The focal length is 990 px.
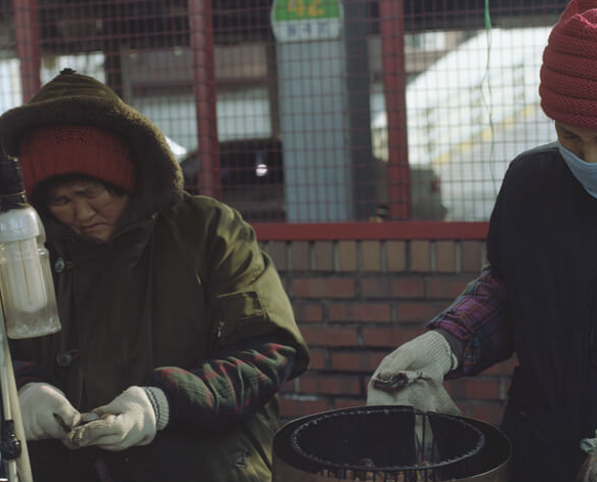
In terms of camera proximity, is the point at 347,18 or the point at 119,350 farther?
the point at 347,18

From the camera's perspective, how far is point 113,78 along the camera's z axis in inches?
271

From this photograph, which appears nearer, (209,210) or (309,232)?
(209,210)

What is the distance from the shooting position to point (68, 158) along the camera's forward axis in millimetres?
2504

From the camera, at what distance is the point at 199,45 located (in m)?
4.98

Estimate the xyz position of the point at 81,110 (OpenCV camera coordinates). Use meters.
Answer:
(-0.54, -0.33, 2.48)

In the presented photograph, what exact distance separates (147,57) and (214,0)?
76cm

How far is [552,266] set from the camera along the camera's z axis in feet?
7.23

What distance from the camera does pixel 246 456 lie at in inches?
98.8

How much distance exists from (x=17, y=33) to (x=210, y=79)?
1155mm

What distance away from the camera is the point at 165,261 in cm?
258

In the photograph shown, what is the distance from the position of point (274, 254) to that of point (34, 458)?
8.21 feet

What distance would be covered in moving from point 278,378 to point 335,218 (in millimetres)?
2581

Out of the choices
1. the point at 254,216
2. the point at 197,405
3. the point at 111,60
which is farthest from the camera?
the point at 111,60

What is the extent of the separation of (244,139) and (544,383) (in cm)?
685

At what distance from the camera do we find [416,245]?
4641mm

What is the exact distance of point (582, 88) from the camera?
2.03 metres

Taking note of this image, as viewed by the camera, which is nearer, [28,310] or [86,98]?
[28,310]

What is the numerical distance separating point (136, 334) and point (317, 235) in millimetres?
2356

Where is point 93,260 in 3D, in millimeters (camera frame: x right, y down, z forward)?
(-535, 51, 2587)

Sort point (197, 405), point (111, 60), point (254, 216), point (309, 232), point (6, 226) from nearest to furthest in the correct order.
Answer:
point (6, 226) < point (197, 405) < point (309, 232) < point (254, 216) < point (111, 60)

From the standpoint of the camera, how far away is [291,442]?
176 centimetres

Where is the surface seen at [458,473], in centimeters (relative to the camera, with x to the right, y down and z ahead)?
(27, 39, 162)
